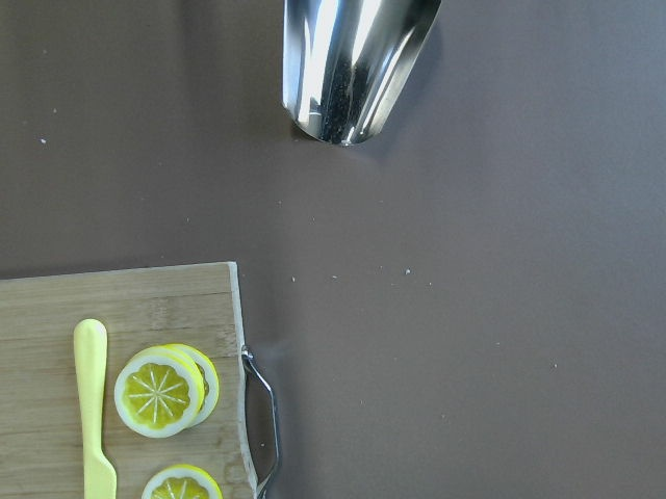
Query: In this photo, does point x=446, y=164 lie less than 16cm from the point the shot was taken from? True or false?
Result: False.
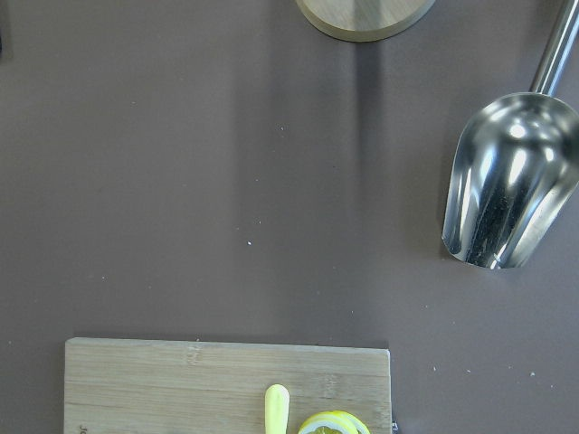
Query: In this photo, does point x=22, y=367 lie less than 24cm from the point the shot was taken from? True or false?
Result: False.
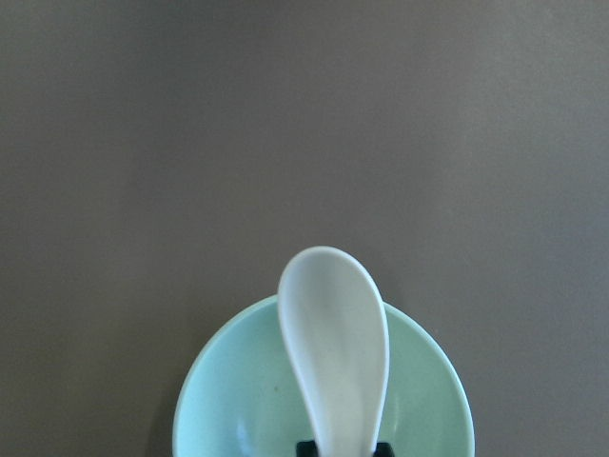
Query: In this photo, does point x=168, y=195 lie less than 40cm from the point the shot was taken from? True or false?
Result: True.
